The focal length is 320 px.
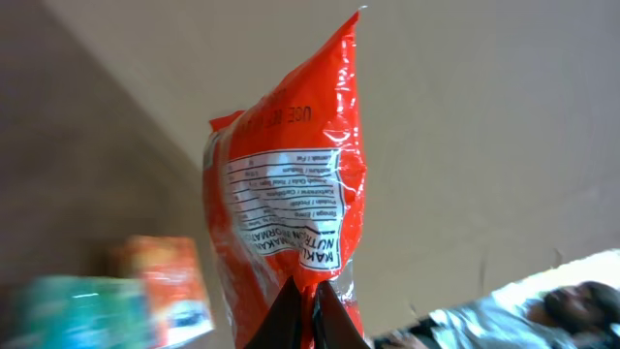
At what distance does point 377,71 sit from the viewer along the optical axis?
31.9 cm

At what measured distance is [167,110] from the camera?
33.9cm

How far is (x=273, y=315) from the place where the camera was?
67 millimetres

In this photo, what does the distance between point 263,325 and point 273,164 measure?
42 millimetres

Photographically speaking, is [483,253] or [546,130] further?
[483,253]

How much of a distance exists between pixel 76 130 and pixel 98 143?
0.018 metres

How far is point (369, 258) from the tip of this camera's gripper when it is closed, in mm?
391

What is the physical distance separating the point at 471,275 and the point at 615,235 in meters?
0.203

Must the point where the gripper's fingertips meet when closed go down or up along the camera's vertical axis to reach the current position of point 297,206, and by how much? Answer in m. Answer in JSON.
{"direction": "up", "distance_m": 0.026}

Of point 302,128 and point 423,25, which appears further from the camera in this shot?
point 423,25

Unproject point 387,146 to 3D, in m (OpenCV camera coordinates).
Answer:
(0.094, -0.031, 0.364)

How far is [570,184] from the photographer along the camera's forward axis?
1.311ft

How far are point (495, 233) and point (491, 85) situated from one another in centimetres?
22.2

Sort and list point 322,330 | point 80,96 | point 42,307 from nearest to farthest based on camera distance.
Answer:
point 322,330, point 42,307, point 80,96

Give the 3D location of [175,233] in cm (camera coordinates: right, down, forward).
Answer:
(-11.9, 5.4, 28.5)

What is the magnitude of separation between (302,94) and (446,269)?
47.8cm

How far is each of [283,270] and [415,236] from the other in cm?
38.7

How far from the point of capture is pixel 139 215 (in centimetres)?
25.6

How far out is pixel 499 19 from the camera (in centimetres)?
29.7

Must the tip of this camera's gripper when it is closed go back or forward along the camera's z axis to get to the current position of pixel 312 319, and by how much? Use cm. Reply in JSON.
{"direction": "back", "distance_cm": 1.8}

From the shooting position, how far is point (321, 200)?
8.5cm

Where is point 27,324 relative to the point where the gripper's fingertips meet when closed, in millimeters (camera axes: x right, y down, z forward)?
(-134, 37, 55)

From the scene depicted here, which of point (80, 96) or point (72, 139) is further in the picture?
point (80, 96)

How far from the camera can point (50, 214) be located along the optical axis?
195mm

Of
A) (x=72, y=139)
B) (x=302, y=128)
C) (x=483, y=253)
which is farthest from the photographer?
(x=483, y=253)

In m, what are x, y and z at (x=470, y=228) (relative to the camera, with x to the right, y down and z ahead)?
(0.227, 0.076, 0.435)

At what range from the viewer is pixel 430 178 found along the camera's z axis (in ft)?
1.276
